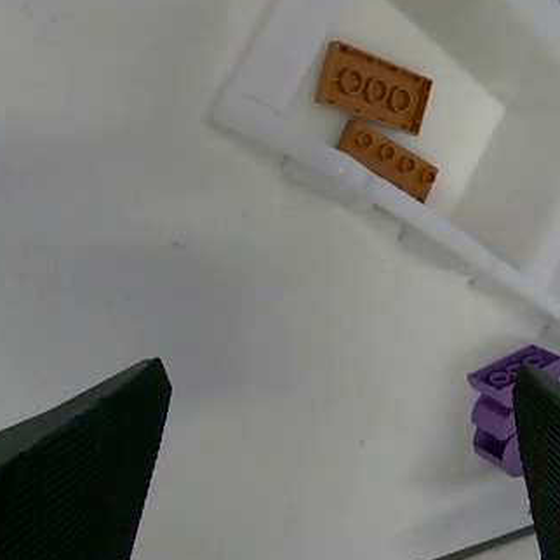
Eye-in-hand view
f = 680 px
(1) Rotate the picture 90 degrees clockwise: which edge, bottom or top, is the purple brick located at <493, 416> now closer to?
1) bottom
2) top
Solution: 1
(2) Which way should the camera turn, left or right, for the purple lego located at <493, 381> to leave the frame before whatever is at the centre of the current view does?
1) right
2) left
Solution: 2
